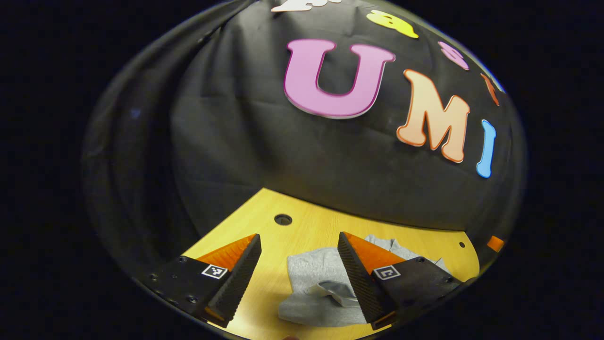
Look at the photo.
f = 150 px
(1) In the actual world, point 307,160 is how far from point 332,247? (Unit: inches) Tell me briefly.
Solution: In the real scene, point 307,160 and point 332,247 are separated by 11.0 in, point to point.
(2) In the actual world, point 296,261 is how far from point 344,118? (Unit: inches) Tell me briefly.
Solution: In the real scene, point 296,261 and point 344,118 are separated by 15.8 in, point to point.
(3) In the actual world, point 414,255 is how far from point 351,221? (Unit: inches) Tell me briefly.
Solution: In the real scene, point 414,255 and point 351,221 are separated by 9.3 in, point to point.
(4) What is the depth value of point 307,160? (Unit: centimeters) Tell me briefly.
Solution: Relative to the camera, point 307,160 sits at a depth of 44.0 cm.
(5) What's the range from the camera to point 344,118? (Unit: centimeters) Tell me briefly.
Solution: Looking through the camera, point 344,118 is about 37.0 cm away.
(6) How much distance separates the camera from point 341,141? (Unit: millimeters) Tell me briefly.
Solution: Seen from the camera, point 341,141 lies at a depth of 399 mm.
